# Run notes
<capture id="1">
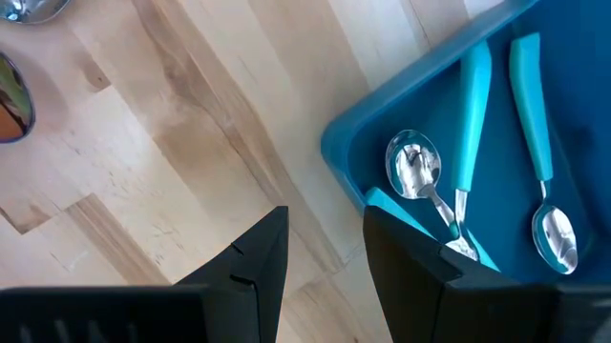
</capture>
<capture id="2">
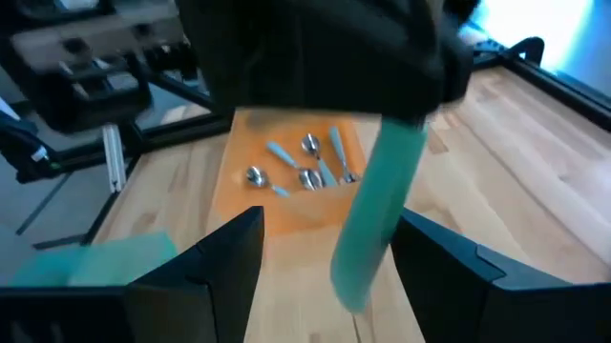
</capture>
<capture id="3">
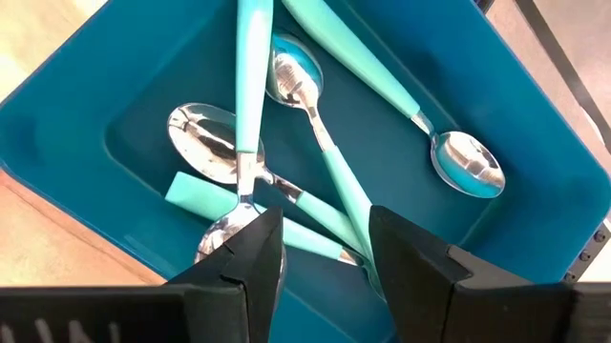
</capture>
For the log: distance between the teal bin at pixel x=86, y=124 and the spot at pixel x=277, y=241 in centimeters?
13.2
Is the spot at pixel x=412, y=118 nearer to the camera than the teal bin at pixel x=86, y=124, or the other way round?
teal bin at pixel x=86, y=124
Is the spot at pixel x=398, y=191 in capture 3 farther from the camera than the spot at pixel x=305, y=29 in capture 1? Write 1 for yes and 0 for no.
1
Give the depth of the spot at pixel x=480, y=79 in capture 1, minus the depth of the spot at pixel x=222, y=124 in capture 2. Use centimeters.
-43.9
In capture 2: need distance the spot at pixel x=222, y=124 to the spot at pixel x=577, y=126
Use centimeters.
57.5
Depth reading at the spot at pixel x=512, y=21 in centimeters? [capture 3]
23.4
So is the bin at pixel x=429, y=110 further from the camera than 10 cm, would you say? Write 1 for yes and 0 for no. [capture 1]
1
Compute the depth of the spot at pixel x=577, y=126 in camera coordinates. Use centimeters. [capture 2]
40.9
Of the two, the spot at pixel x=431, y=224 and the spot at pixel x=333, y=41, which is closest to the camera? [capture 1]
spot at pixel x=333, y=41
